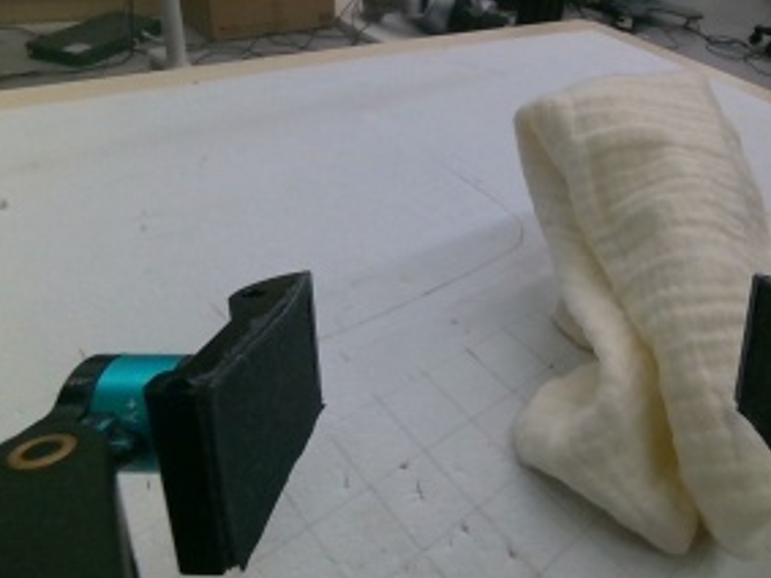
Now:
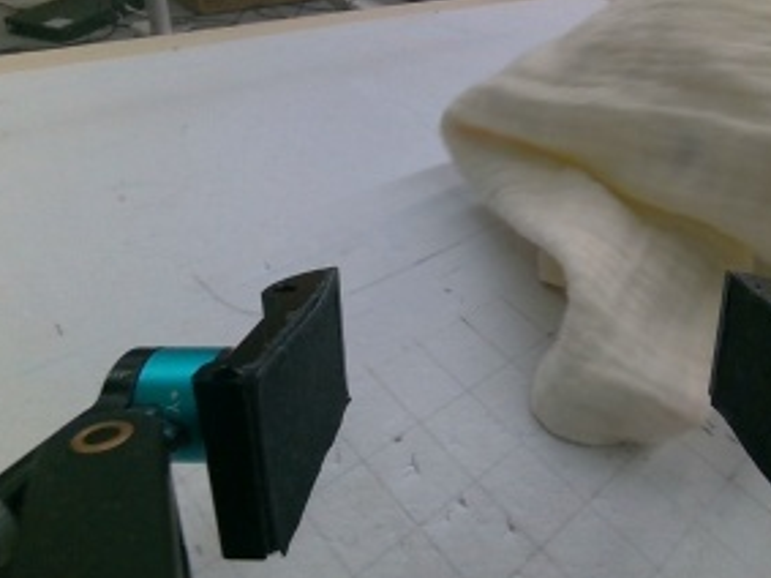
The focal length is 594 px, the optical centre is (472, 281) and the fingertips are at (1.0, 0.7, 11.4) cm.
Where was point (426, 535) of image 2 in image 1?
[429, 560]
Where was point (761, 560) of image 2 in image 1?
out of view
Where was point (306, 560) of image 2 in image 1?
out of view
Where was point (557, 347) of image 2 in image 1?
[562, 377]
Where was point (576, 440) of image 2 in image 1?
[575, 470]
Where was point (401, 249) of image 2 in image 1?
[410, 281]
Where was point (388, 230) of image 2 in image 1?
[397, 262]
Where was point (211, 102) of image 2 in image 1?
[229, 135]
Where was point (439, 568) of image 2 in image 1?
out of view
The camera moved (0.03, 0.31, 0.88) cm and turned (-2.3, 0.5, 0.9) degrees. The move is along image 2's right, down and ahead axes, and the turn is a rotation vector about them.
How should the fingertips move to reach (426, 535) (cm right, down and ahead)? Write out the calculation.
In image 1: (429, 560)
Lens distortion: small
Without the rotation = (429, 560) rotated by (2.3, -0.5, -0.9) degrees = (429, 532)
Parallax in x = 429 - 426 = 3 px, too small to triangulate
Depth by eye ≈ 14.7 cm
Right of the camera = (x - centre x) * depth / focal length = (426 - 472) * 14.7 / 594 = -1.1 cm
Down from the camera = (y - centre y) * depth / focal length = (535 - 281) * 14.7 / 594 = 6.3 cm
From the fingertips = (right, down, depth) - fingertips = (-1.1, 6.3, 14.7) - (1.0, 0.7, 11.4) = (-2.1, 5.6, 3.3) cm
Between the fingers? no
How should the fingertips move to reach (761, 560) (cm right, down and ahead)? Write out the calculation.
In image 1: out of view, so can't triangulate
Depth by eye ≈ 15.5 cm
Right of the camera = (x - centre x) * depth / focal length = (761 - 472) * 15.5 / 594 = 7.5 cm
Down from the camera = (y - centre y) * depth / focal length = (560 - 281) * 15.5 / 594 = 7.3 cm
From the fingertips = (right, down, depth) - fingertips = (7.5, 7.3, 15.5) - (1.0, 0.7, 11.4) = (6.5, 6.6, 4.1) cm
Between the fingers? no
